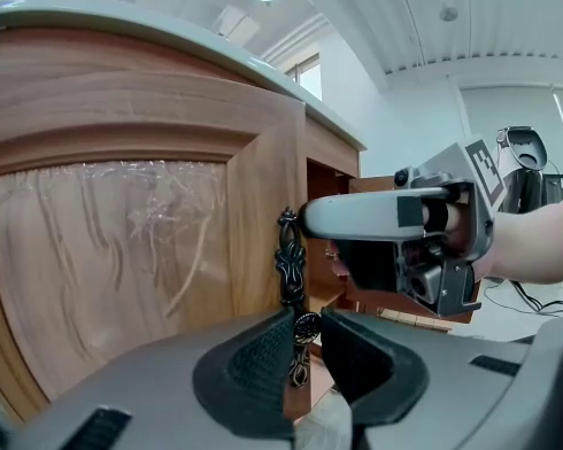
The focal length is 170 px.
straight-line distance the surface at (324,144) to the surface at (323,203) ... 22 cm
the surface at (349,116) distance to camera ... 261 cm
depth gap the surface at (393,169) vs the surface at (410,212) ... 212 cm
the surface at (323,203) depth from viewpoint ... 10 cm
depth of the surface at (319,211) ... 10 cm
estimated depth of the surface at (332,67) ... 270 cm
